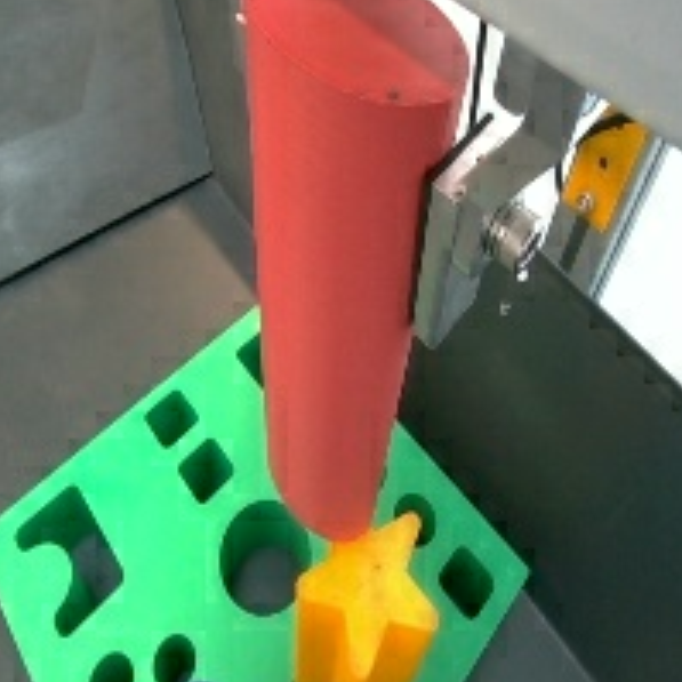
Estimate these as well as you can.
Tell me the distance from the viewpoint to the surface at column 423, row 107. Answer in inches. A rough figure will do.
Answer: 4 in
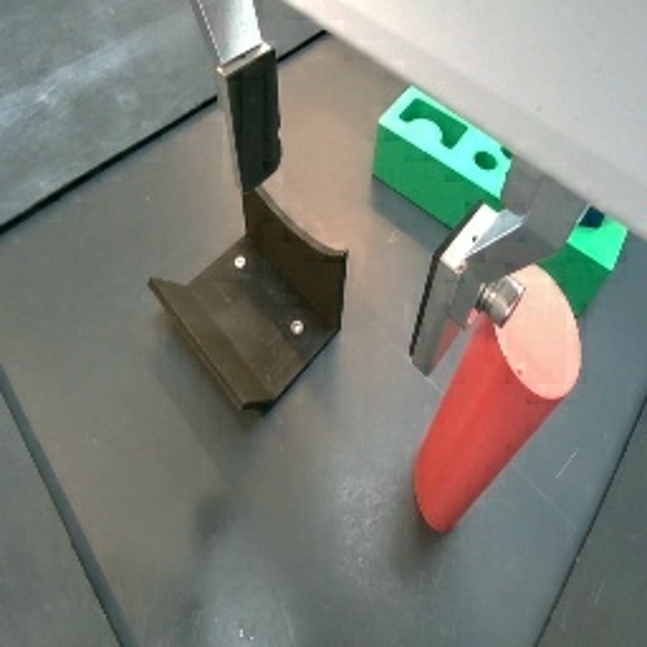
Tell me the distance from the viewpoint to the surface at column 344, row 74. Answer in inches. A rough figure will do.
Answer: 21 in
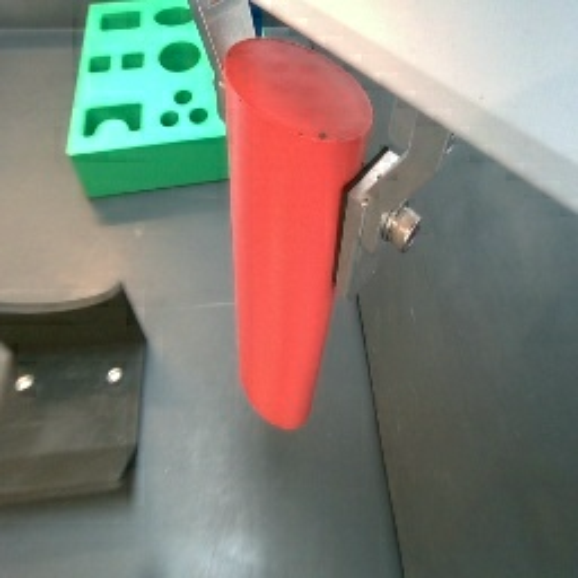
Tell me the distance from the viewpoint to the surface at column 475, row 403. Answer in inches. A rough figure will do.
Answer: 10 in
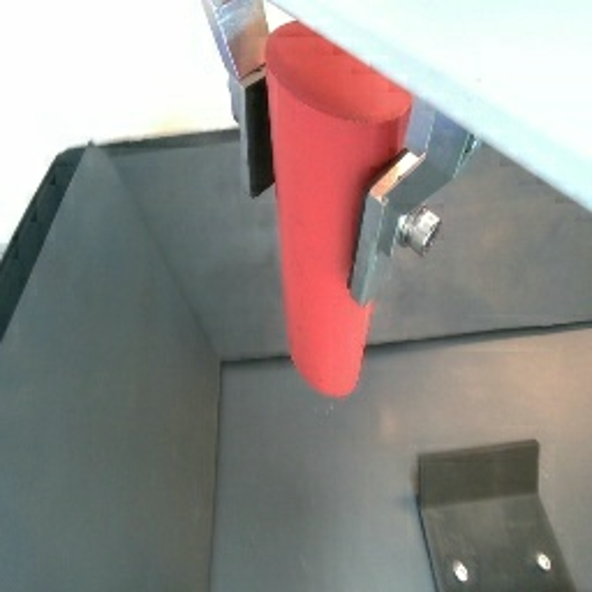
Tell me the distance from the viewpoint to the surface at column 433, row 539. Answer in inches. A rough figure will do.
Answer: 13 in
